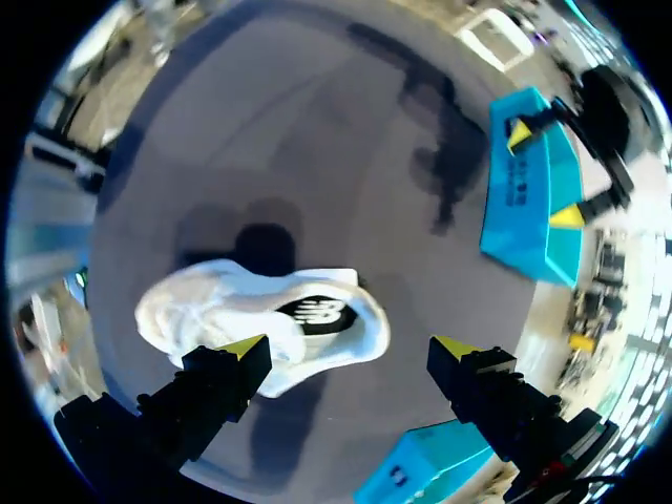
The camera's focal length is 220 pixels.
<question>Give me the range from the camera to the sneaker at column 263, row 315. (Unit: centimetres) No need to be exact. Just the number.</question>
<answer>16</answer>
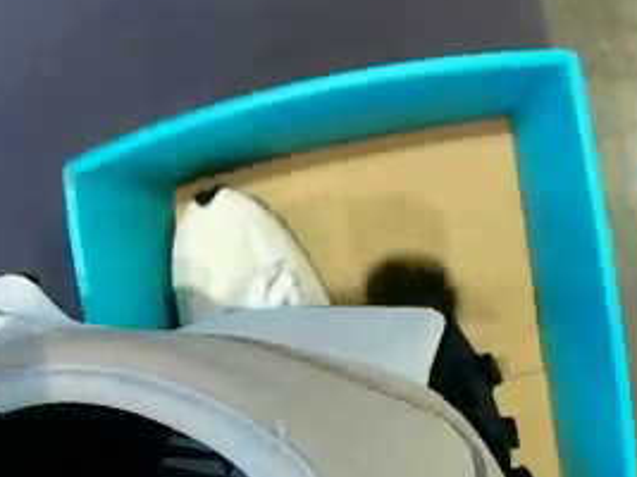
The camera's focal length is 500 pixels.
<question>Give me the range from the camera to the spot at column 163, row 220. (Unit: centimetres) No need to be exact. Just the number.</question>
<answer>39</answer>
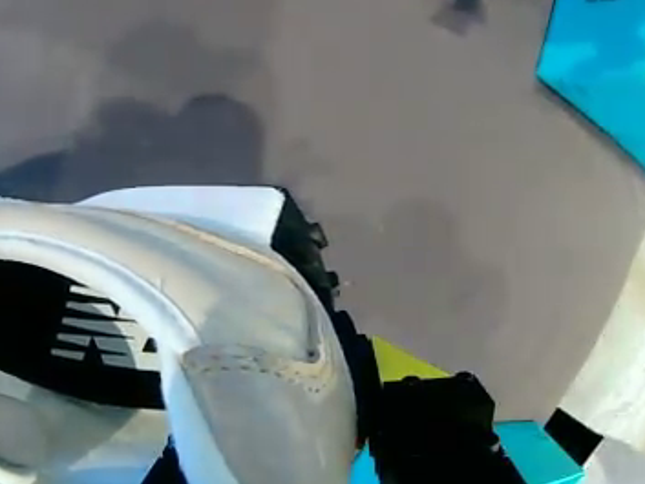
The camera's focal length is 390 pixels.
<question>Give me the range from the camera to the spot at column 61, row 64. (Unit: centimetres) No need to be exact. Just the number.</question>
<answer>23</answer>
